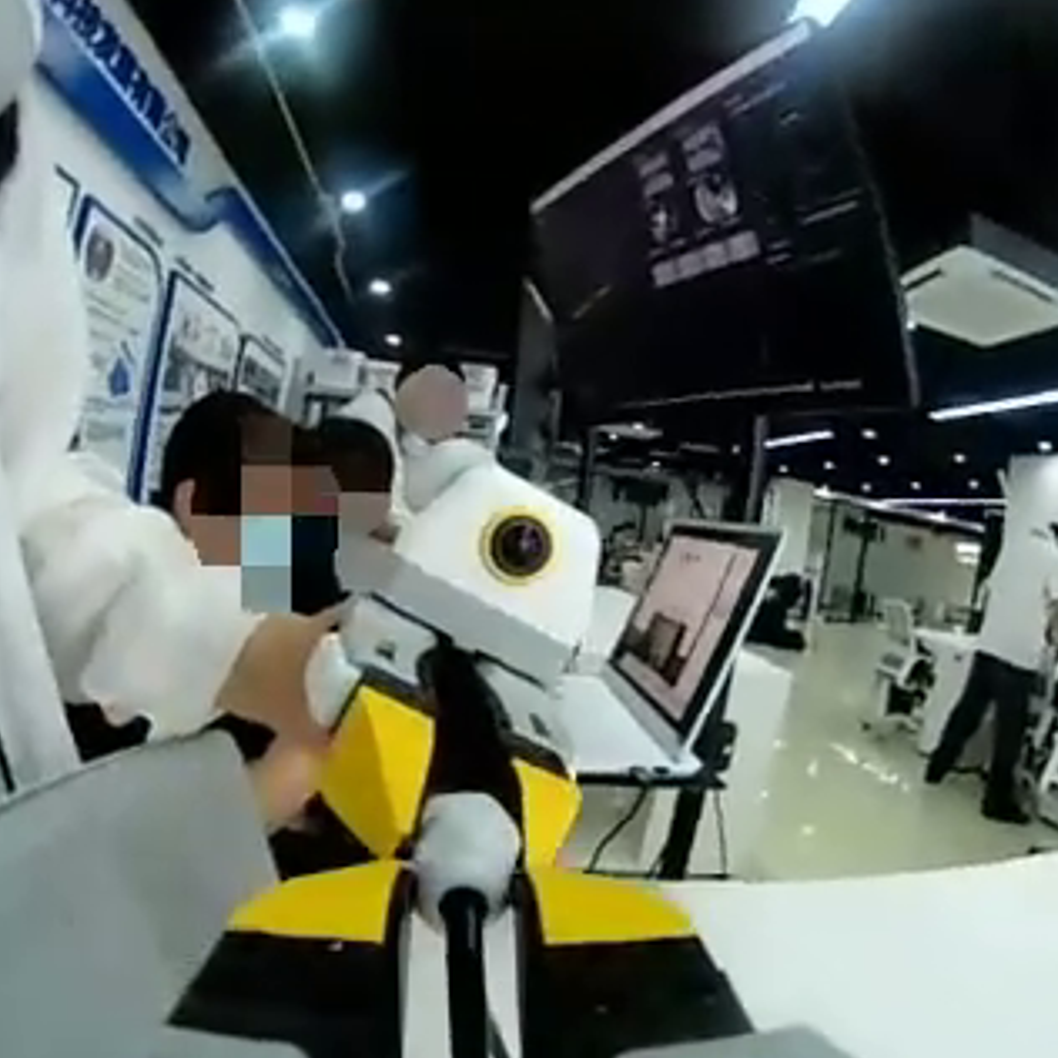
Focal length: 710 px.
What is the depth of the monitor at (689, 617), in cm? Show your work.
Real size ≈ 22.4 cm
Endpoints: (647, 708), (733, 526)
Size in pixels = √((733 - 647)² + (708 - 526)²) = 201 px
Depth = focal length × real size / size in pixels = 710 × 22.4 / 201 = 79.1 cm
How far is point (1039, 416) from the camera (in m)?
4.42
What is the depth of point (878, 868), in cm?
216.5
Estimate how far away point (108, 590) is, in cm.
32.1
